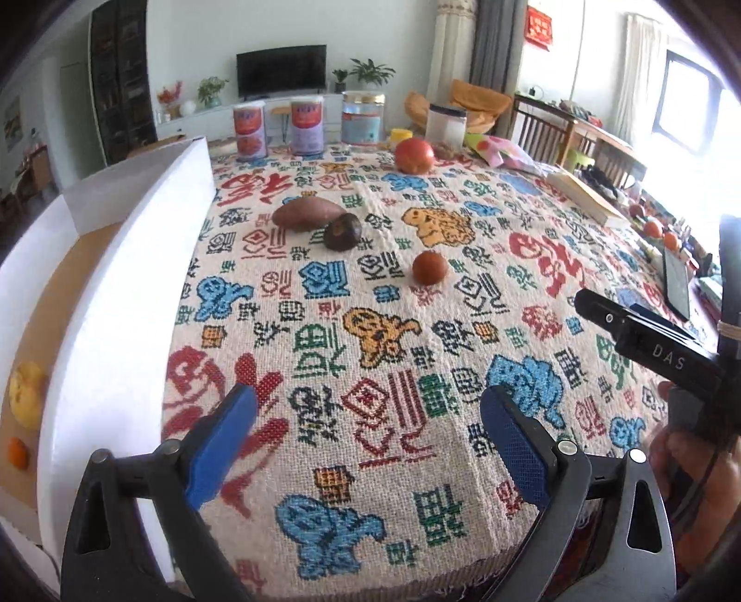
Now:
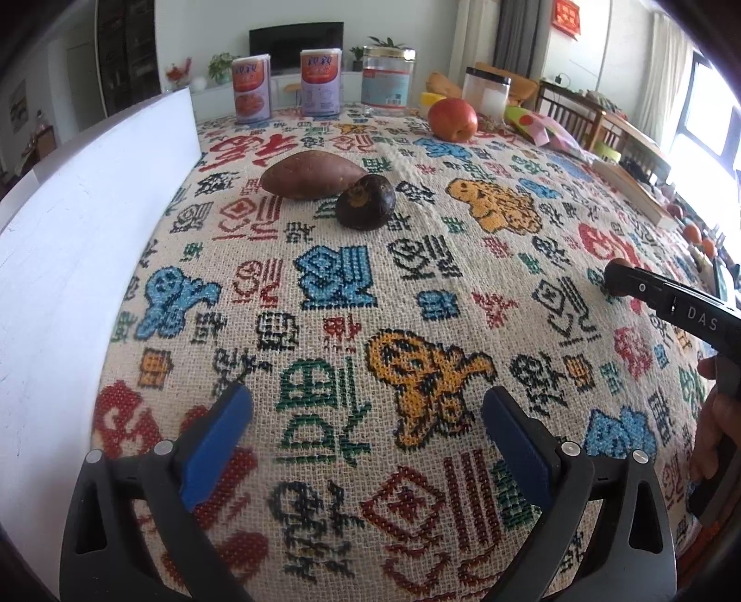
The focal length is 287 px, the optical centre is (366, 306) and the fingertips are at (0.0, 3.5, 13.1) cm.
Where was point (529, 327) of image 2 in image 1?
[448, 305]
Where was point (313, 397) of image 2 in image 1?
[314, 343]
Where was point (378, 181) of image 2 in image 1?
[350, 218]
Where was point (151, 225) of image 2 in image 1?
[190, 248]
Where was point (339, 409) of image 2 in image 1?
[328, 348]
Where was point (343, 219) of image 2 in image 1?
[328, 244]
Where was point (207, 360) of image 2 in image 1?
[250, 328]
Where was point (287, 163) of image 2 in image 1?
[289, 206]
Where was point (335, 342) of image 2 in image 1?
[325, 315]
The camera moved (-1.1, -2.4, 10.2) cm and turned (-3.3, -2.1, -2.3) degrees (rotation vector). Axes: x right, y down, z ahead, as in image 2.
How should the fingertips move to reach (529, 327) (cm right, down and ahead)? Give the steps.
Same point in image 1: (448, 305)
Lens distortion: too large to triangulate
Depth ~ 14.4 cm
Right of the camera ~ 9.2 cm
Down from the camera ~ 1.2 cm
From the fingertips = (right, down, depth) - fingertips = (9.2, 1.2, 14.4) - (0.0, 3.5, 13.1) = (9.2, -2.3, 1.3) cm
Between the fingers? no
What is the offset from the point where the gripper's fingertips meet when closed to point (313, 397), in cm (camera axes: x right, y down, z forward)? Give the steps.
Same point in image 1: (314, 343)
Lens distortion: small
With the camera's turn undone = (314, 343) rotated by (3.3, 2.1, 2.3) degrees = (324, 324)
Parallax in y = 324 - 397 = -73 px
Pixels from centre = 324 - 306 = 18 px
Depth = (focal length * move down - pixels from centre * move ahead) / parallax = (287 * (-2.4) - 18 * 10.2) / (-73) = (-688.8 - 183.6) / (-73) = -872.4 / (-73) = 12.0 cm
Right of the camera ~ -2.3 cm
Down from the camera ~ 4.0 cm
From the fingertips = (right, down, depth) - fingertips = (-2.3, 4.0, 12.0) - (0.0, 3.5, 13.1) = (-2.3, 0.5, -1.1) cm
Between the fingers? maybe
